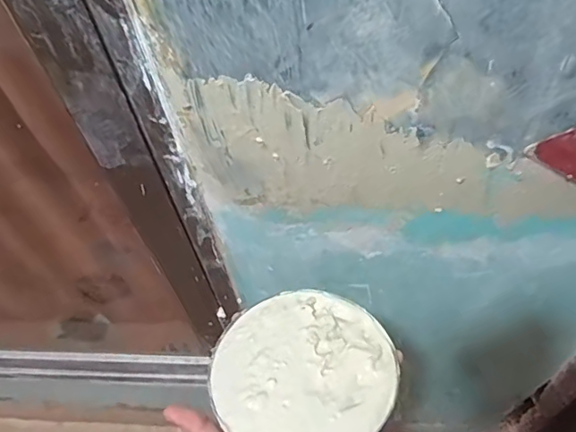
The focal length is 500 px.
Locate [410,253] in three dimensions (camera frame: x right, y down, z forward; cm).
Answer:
(16.4, 5.0, 67.5)

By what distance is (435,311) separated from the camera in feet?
2.63

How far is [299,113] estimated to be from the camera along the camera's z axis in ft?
1.60

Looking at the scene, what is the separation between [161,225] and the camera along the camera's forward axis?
666mm

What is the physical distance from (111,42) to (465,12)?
29.9 cm

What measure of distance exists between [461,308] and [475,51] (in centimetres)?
47.8

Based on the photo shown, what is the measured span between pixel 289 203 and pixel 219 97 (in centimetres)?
17.0

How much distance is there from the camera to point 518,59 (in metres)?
0.42

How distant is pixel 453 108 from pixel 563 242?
11.17 inches

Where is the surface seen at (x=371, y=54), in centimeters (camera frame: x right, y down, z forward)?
(7.1, -13.8, 42.7)

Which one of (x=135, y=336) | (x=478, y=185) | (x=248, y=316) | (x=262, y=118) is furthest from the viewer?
(x=135, y=336)

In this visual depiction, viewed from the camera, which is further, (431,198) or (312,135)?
(431,198)

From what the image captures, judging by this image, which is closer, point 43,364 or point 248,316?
point 248,316

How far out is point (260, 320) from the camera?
446 millimetres

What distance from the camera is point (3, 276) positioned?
1326mm

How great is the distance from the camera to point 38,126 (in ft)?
3.00

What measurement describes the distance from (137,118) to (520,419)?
111.6 cm

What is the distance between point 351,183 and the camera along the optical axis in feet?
1.85

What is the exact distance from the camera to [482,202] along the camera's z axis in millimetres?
576

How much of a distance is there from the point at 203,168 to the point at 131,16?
0.19m

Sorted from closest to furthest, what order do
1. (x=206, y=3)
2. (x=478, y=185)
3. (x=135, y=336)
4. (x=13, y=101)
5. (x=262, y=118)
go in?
(x=206, y=3) → (x=262, y=118) → (x=478, y=185) → (x=13, y=101) → (x=135, y=336)

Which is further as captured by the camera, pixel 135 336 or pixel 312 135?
pixel 135 336

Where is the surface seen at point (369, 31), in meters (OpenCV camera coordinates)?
(0.067, -0.151, 0.410)
